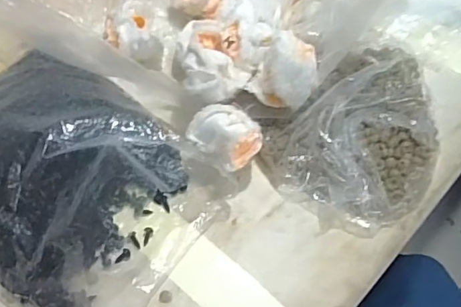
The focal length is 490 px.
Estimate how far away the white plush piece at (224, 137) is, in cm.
39.5
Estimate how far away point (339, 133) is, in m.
0.391
